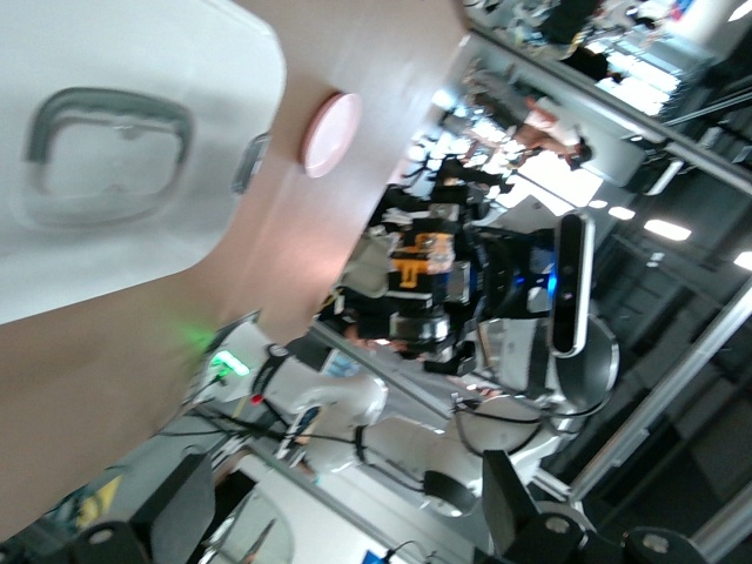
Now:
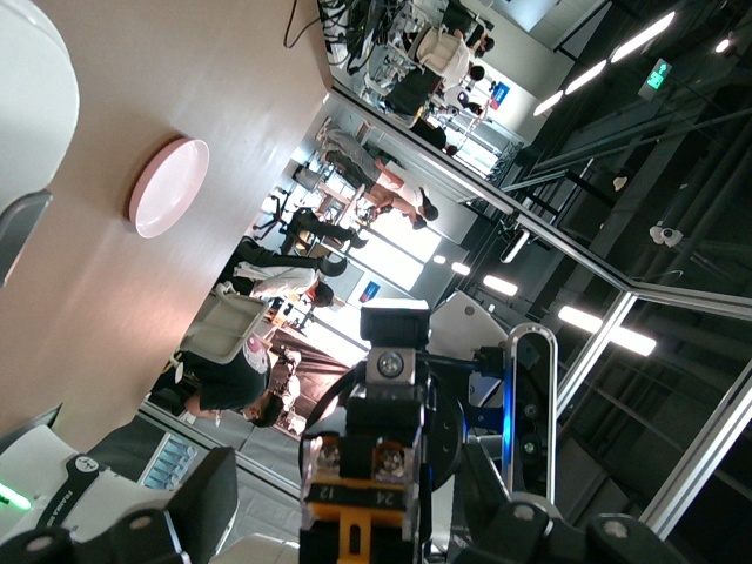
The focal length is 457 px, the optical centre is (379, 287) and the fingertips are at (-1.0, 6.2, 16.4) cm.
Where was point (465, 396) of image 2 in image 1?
[526, 263]
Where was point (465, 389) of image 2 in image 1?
[527, 259]
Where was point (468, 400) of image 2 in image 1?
[529, 267]
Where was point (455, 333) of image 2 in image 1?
[524, 221]
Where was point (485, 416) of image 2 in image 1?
[544, 279]
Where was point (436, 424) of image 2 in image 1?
[491, 270]
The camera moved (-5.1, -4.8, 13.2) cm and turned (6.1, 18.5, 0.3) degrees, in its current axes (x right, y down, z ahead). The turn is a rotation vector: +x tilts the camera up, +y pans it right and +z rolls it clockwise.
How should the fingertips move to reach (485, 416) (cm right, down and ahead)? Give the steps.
Match in image 1: (544, 279)
Lens distortion: small
With the camera's turn undone = (544, 279) rotated by (-6.1, -18.5, -0.3) degrees = (390, 327)
Shift in x = 390 − 485 = -95 px
Pixels from centre = 390 − 379 = 11 px
Depth = (focal length × move right − pixels from centre × move ahead) ÷ shift = (457 × (-5.1) − 11 × 13.2) ÷ (-95) = (-2330.7 − 145.2) ÷ (-95) = -2475.9 ÷ (-95) = 26.1 cm
Right of the camera = (x − centre x) × depth ÷ focal length = (485 − 379) × 26.1 ÷ 457 = 6.1 cm
Down from the camera = (y − centre y) × depth ÷ focal length = (416 − 287) × 26.1 ÷ 457 = 7.4 cm
Offset = (right, down, depth) − fingertips = (6.1, 7.4, 26.1) − (-1.0, 6.2, 16.4) = (7.1, 1.2, 9.7) cm
Would closing now pinch that exact spot? no
